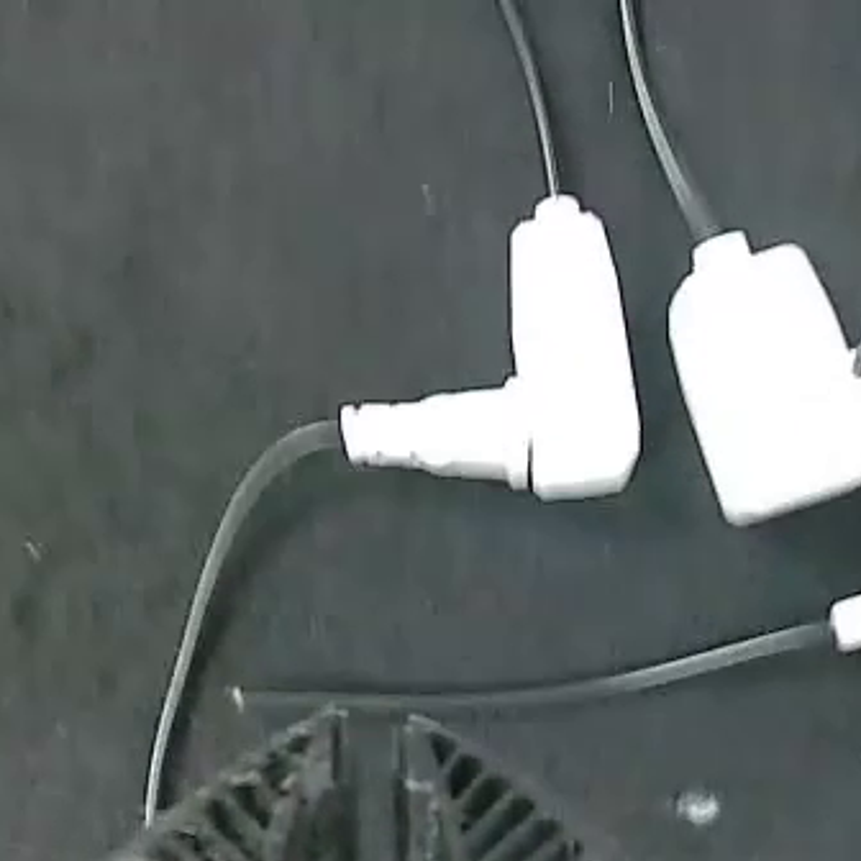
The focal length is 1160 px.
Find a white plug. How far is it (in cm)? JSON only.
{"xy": [782, 411], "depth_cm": 23.1}
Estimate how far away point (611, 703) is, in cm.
25.2
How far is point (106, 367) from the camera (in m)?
0.256
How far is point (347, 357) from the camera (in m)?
0.255
